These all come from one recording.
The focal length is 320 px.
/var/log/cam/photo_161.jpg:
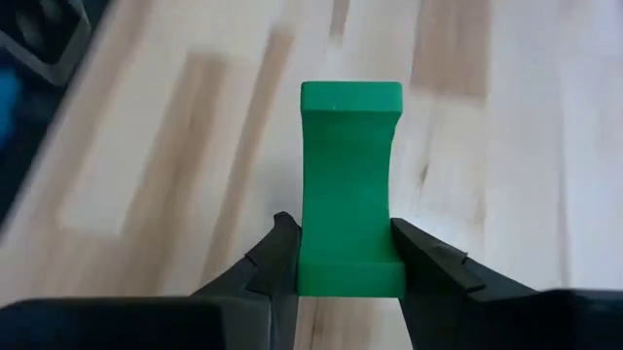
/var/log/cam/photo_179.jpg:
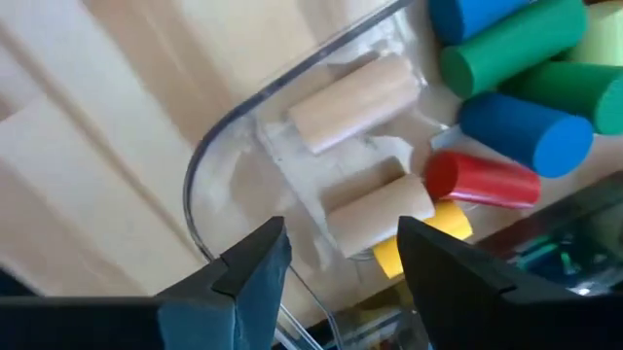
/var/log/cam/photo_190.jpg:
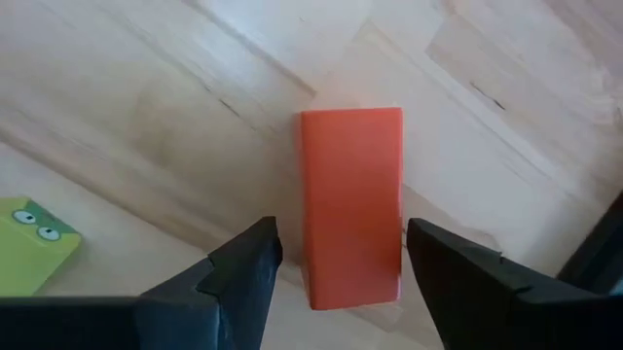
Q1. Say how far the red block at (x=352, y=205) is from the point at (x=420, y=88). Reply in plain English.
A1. 56 mm

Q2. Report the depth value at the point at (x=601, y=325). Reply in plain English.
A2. About 43 mm from the camera.

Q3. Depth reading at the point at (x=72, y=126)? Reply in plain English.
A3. The depth is 104 mm.

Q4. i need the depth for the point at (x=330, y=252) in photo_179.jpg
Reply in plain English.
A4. Roughly 227 mm.

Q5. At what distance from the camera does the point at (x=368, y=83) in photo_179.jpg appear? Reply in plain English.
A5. I'd say 162 mm.

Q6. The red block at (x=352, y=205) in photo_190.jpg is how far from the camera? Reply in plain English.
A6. Looks like 96 mm.

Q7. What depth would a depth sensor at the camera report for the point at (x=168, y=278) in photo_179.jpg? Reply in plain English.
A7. 216 mm, roughly.

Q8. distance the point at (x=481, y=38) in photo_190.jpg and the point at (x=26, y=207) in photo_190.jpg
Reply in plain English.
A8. The distance is about 171 mm.

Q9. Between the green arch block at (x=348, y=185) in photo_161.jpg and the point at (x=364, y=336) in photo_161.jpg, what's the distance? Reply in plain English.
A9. It comes to 86 mm.

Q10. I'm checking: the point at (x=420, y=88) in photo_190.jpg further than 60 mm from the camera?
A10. Yes

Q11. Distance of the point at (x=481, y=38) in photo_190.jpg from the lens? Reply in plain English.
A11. It's roughly 120 mm from the lens.

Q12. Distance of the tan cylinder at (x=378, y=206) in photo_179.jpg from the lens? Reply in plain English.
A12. Around 199 mm.

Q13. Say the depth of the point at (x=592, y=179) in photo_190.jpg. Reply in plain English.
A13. Its depth is about 138 mm.

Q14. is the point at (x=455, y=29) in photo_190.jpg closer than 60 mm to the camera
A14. No

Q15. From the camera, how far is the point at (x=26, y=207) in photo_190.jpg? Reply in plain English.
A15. That's 102 mm.

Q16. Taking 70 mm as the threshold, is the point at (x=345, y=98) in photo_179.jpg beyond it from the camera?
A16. Yes

